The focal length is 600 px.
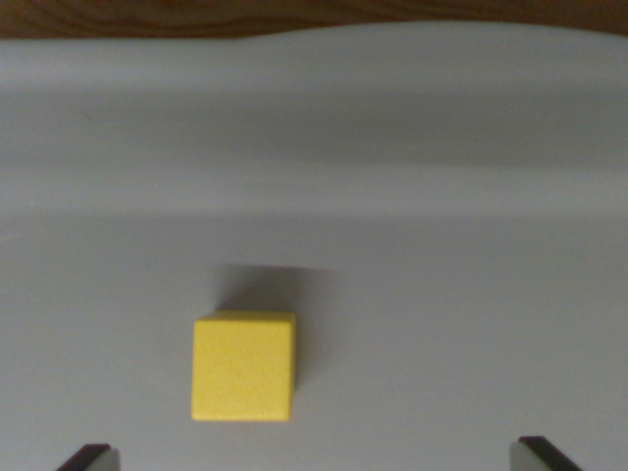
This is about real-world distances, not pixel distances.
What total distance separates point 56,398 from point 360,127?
0.211 meters

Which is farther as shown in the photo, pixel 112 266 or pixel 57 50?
pixel 112 266

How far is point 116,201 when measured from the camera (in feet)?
1.039

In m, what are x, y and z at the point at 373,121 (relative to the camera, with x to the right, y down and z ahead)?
(0.022, -0.048, 0.240)

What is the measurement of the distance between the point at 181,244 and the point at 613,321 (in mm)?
229

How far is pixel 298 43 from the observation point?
20.2cm

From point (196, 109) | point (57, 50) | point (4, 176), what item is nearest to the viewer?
point (57, 50)

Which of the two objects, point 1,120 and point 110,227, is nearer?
point 1,120

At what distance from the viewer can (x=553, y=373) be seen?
31.4 centimetres

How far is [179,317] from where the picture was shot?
31.6cm

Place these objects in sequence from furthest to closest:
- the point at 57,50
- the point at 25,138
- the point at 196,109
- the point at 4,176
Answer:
1. the point at 4,176
2. the point at 25,138
3. the point at 196,109
4. the point at 57,50

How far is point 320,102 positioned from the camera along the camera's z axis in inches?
8.62

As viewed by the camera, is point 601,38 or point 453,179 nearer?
point 601,38

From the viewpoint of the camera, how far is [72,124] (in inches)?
9.46

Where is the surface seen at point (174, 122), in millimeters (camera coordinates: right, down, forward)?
(-57, -47, 239)

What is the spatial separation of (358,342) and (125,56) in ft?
0.599

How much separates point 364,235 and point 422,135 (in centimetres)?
7.0

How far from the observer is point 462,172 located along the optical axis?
0.315 metres

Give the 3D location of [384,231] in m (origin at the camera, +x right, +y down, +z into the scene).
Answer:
(0.035, -0.006, 0.317)

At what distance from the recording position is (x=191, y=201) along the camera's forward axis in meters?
0.317

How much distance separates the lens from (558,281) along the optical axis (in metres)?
0.315

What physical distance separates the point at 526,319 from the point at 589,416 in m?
0.059

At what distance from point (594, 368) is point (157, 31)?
0.292m
